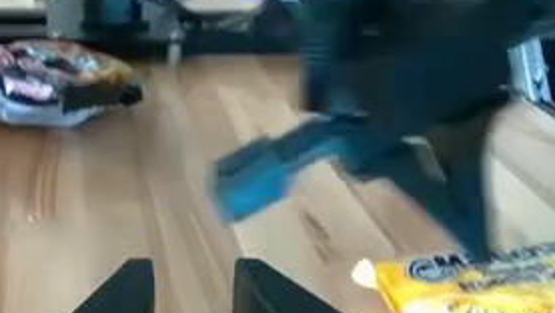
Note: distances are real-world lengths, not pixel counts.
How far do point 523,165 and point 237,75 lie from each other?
23.8cm

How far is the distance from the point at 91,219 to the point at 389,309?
173 mm

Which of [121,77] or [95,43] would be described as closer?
[121,77]

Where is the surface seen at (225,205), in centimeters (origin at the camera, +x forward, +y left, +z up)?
(27.9, 2.3, -2.1)

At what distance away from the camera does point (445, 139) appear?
0.295m

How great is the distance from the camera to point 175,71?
58.0cm

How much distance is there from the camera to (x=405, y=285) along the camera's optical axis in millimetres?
333

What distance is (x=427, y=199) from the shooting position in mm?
302

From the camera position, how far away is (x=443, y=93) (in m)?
0.265

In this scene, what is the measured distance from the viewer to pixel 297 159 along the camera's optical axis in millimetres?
281

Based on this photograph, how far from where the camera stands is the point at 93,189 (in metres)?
0.400

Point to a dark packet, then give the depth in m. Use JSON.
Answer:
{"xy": [31, 81], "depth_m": 0.413}

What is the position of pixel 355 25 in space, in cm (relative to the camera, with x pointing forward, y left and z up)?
(26.5, -2.9, 5.1)

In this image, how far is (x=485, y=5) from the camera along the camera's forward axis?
240mm

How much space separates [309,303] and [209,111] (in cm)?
44.0

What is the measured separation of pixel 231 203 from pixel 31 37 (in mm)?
378

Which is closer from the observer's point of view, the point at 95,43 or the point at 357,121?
the point at 357,121

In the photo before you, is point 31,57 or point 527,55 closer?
point 31,57
